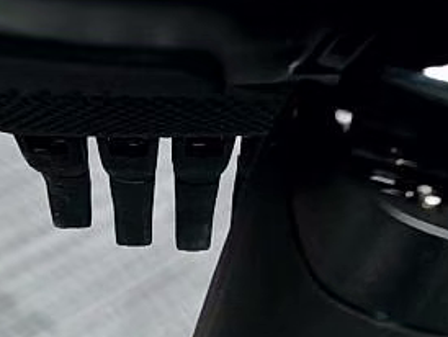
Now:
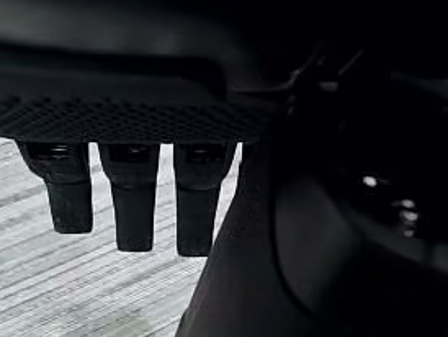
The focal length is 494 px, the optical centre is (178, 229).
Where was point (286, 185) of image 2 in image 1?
on the gripper
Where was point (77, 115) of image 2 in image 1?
on the gripper
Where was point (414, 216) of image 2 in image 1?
on the gripper
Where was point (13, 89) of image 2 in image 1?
on the gripper
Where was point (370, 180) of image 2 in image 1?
on the gripper
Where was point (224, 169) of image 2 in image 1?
on the gripper
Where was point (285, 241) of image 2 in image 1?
on the gripper
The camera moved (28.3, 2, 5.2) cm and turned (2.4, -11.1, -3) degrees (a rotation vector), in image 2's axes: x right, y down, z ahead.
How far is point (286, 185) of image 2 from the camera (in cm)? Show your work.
Same point in image 1: it moves with the camera, so can't triangulate
Depth: about 6.4 cm
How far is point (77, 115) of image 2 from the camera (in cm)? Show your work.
Same point in image 1: it moves with the camera, so can't triangulate
Depth: about 7.6 cm
